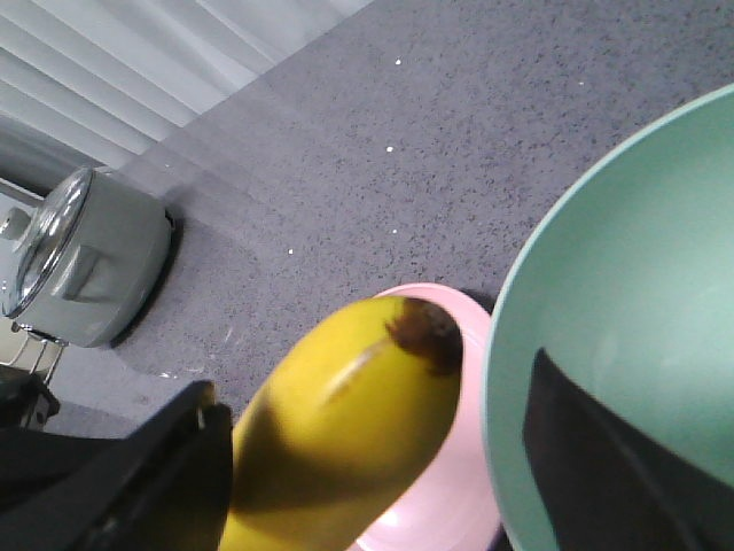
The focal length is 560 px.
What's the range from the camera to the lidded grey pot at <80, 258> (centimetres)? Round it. 73cm from the camera.
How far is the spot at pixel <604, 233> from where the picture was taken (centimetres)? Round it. Somewhere near 23cm.
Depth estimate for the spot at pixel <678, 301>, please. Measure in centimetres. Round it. Its depth is about 24cm.
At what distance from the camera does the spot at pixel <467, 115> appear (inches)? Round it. Somewhere near 18in.
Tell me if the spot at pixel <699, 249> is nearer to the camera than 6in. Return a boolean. False
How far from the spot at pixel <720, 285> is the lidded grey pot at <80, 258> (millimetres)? Straight line: 709mm.
